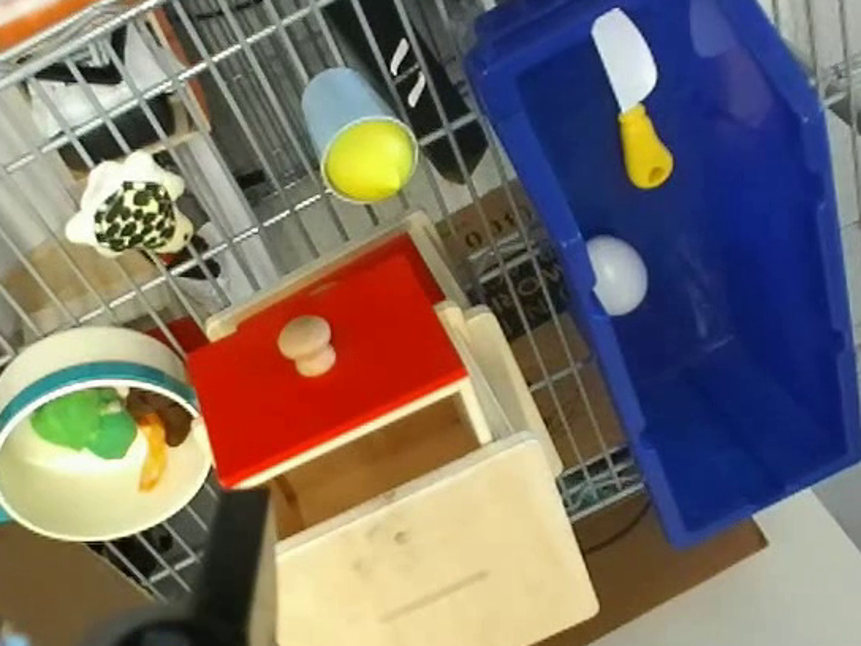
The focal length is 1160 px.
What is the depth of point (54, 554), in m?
0.741
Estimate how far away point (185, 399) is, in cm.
65.0
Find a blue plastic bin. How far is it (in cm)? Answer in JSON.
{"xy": [739, 390], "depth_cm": 76.5}
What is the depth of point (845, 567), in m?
1.454
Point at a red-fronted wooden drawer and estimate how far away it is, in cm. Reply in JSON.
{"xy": [350, 390], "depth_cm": 49.3}
